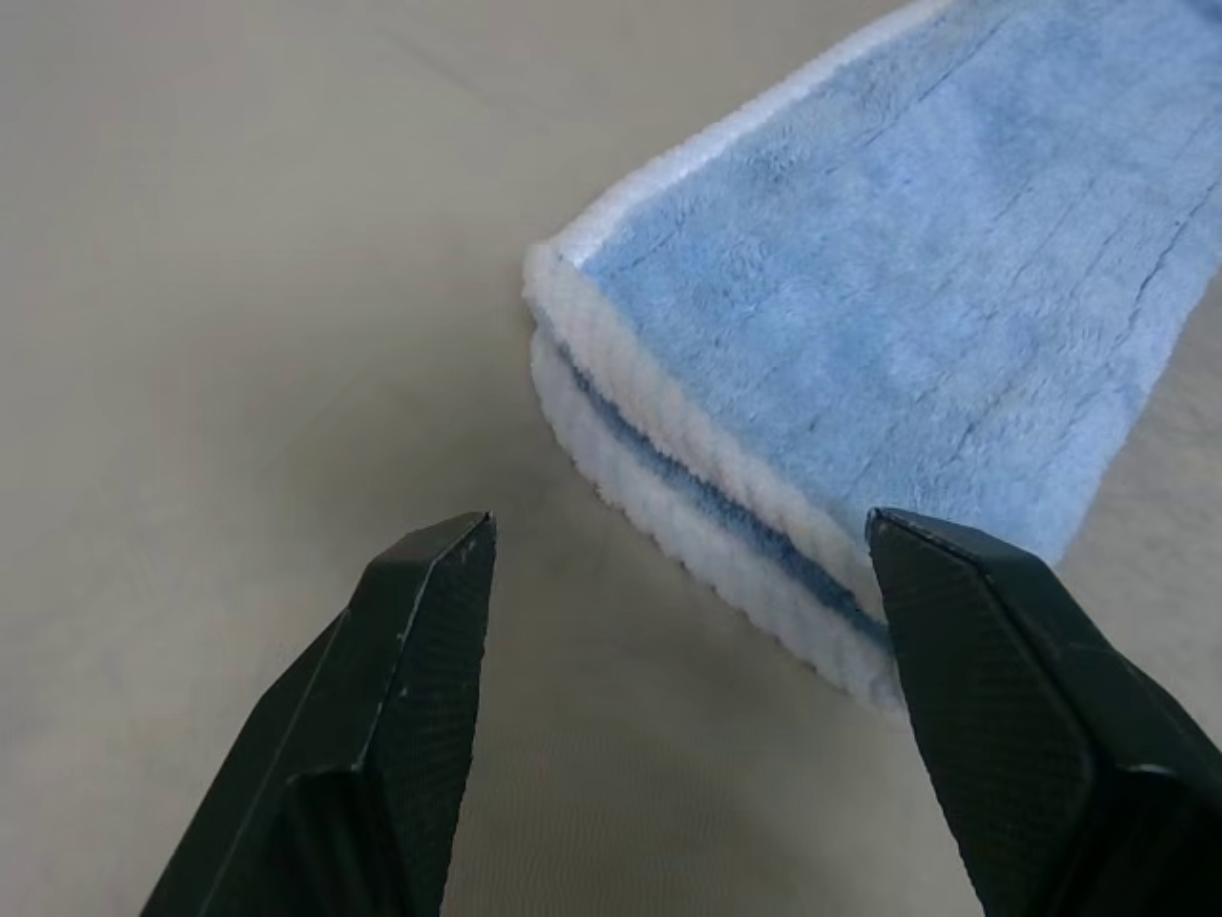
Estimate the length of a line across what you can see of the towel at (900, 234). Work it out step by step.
Actual size ≈ 10.7 cm
Edge pixels: (770, 92), (1108, 461)
Apparent size = √((1108 − 770)² + (461 − 92)²) = 500 px
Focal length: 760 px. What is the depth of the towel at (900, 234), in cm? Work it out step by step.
Distance from the camera = focal length × actual size / apparent size = 760 × 10.7 / 500 = 16.3 cm
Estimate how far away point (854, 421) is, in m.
0.13
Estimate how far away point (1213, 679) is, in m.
0.13
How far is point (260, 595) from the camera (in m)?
0.12
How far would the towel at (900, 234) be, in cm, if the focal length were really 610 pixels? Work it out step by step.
Distance from the camera = focal length × actual size / apparent size = 610 × 10.7 / 500 = 13.1 cm
